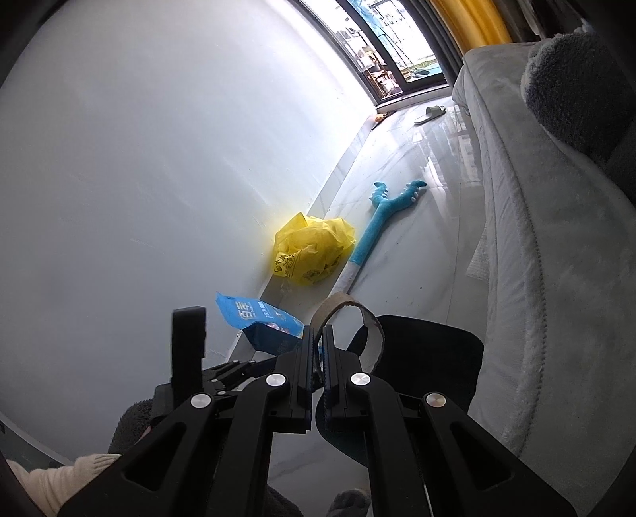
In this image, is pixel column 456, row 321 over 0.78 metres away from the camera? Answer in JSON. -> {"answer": false}
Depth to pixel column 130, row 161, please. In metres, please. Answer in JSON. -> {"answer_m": 0.597}
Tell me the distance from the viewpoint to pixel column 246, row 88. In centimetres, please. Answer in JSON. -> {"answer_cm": 90.7}
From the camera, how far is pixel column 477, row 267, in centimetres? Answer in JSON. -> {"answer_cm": 58.5}
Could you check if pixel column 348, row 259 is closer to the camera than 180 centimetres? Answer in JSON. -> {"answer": true}
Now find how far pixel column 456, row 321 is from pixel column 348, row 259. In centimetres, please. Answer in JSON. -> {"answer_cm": 48.2}
